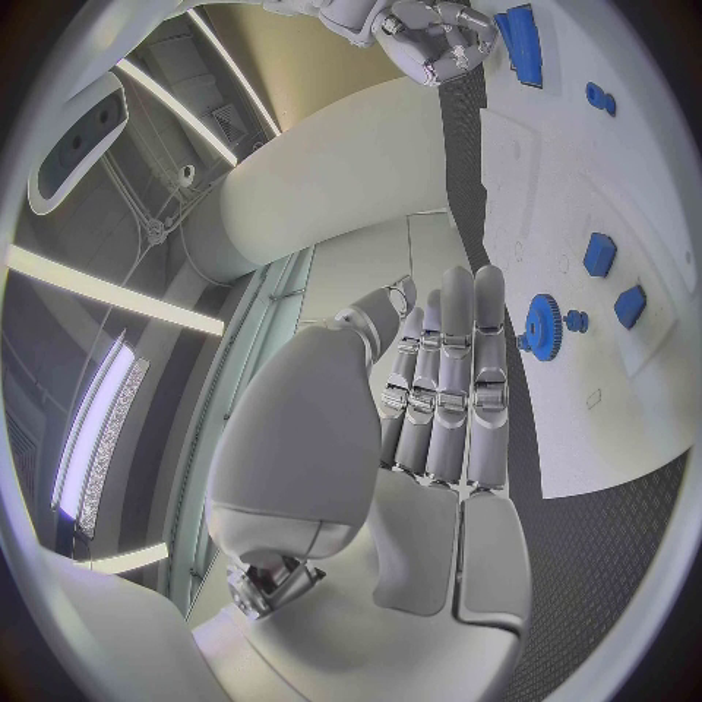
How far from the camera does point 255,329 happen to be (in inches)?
59.73

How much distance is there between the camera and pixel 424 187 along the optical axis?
3.069 ft

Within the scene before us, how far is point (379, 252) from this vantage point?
4.409 feet

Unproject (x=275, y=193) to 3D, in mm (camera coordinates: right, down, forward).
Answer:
(-473, -757, 992)

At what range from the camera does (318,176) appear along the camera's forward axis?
3.020 feet

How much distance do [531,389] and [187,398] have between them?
1.74 meters

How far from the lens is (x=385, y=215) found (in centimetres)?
109.5

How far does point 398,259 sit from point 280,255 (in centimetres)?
84.7

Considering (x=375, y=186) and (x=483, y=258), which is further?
(x=375, y=186)

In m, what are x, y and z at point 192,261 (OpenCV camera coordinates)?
(-1.321, -0.593, 1.234)

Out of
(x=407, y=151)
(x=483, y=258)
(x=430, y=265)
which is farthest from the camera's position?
(x=430, y=265)

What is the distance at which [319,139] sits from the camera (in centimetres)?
80.0

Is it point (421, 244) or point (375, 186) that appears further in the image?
point (421, 244)

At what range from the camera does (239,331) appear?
4.514ft

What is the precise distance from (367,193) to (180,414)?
1727mm

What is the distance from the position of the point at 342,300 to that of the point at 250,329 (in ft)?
2.63

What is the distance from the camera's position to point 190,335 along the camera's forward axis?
4.289 feet

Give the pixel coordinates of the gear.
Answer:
(538, 321)
